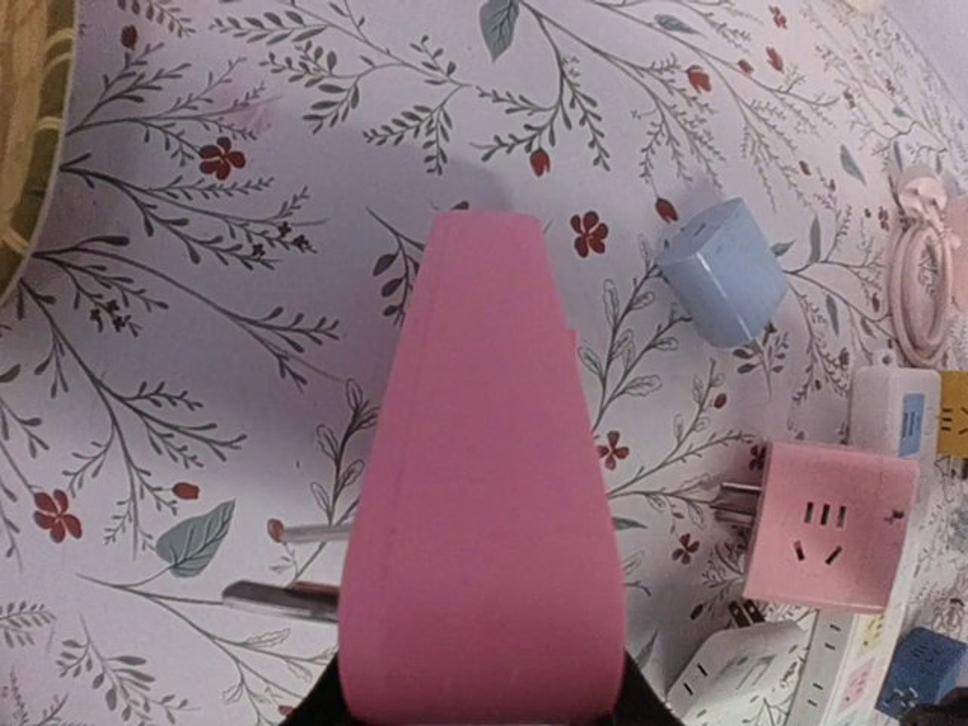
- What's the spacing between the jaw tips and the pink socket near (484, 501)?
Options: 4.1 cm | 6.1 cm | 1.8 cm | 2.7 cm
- 4.1 cm
